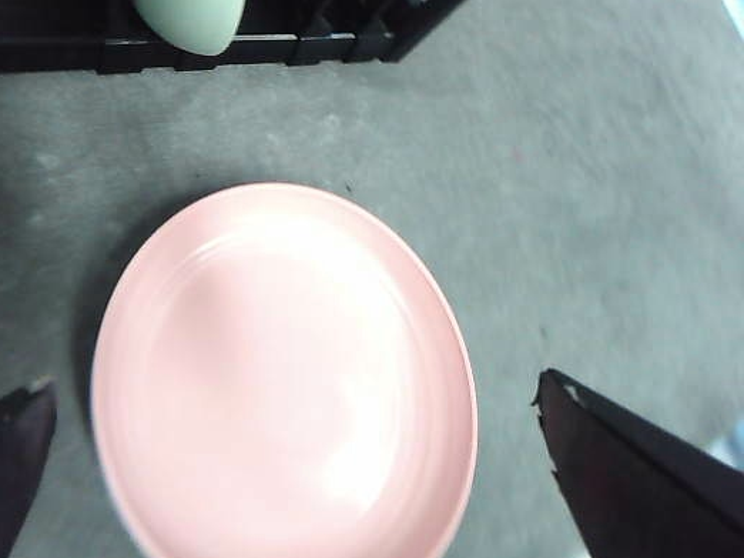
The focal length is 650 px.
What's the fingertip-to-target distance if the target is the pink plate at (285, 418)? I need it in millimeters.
205 mm
